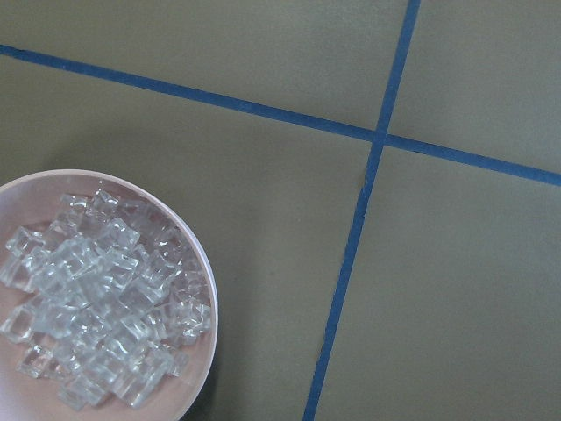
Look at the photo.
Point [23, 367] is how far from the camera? approx. 32.7 cm
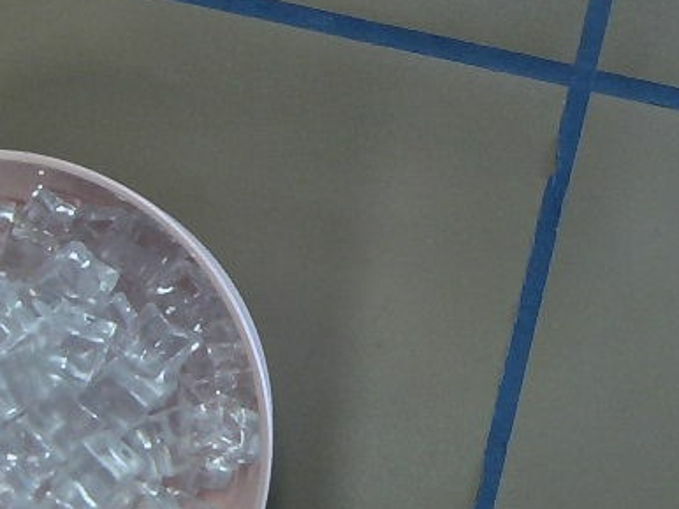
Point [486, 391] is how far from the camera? approx. 37.3 cm
